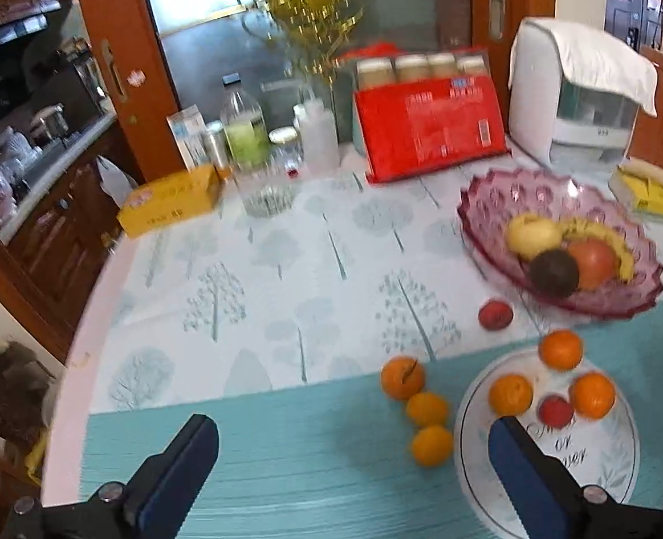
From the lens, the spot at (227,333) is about 38 centimetres away.
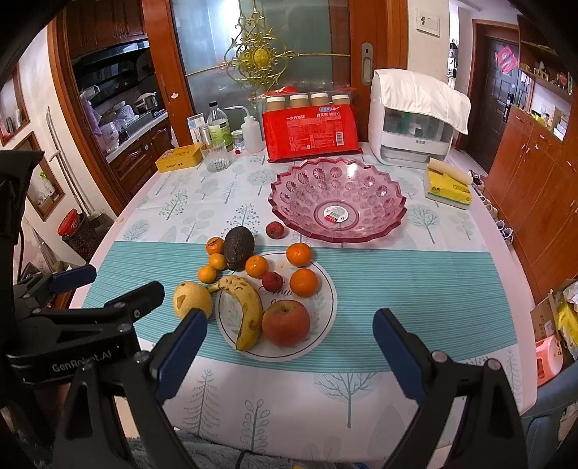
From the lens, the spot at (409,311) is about 32 centimetres away.
